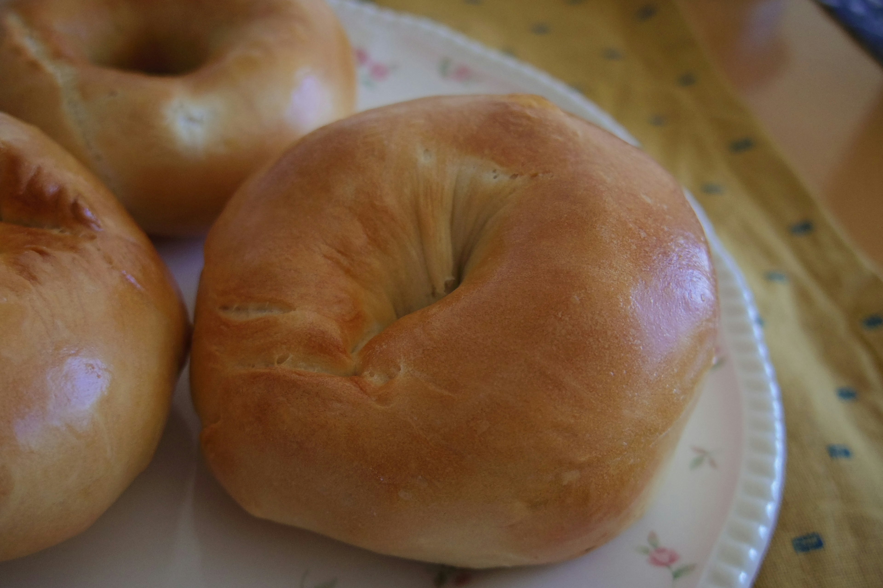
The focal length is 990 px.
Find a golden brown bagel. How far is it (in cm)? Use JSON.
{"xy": [452, 332], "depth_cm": 18.3}
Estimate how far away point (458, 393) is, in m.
0.179
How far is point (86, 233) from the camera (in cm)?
19.7
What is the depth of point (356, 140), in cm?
21.0
